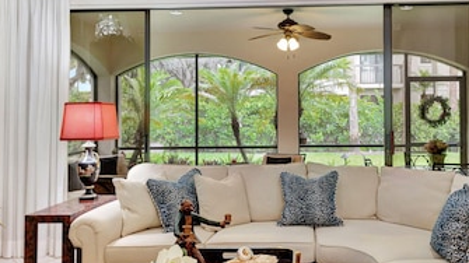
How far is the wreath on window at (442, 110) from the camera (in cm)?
454.3
